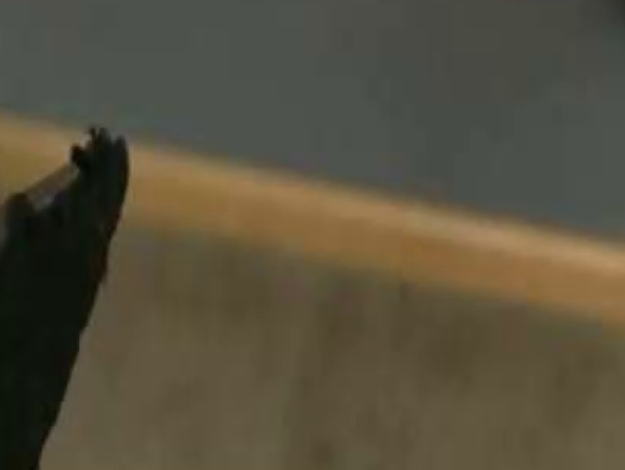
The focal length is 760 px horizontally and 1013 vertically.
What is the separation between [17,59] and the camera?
334mm

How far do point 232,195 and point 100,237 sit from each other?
6.85 inches

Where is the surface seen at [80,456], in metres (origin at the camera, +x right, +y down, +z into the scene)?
(-0.320, 0.230, 1.102)

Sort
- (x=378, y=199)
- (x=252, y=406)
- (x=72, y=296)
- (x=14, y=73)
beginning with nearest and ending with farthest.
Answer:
(x=72, y=296)
(x=378, y=199)
(x=14, y=73)
(x=252, y=406)

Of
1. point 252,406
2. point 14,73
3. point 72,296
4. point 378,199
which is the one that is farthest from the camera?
point 252,406

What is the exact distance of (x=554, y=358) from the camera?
117.2 cm

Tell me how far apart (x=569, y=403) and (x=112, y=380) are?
687 mm

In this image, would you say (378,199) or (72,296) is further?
(378,199)

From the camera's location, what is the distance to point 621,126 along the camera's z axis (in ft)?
0.96

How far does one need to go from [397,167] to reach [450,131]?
27 millimetres

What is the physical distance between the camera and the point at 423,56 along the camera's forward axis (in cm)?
32.4

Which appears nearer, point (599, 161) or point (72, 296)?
point (72, 296)

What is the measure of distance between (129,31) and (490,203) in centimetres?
17.2

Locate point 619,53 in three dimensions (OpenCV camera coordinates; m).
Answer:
(0.136, -0.060, 0.318)

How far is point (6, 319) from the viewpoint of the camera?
0.09 meters

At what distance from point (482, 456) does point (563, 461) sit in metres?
0.12

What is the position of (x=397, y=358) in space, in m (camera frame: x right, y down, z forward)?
(0.134, 0.143, 1.178)

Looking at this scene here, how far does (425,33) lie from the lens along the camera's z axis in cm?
33.2

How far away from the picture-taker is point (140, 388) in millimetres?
1160

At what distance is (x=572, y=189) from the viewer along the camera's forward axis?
0.907 ft

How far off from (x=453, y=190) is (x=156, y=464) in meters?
0.90

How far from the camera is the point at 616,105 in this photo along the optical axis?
30.0 cm
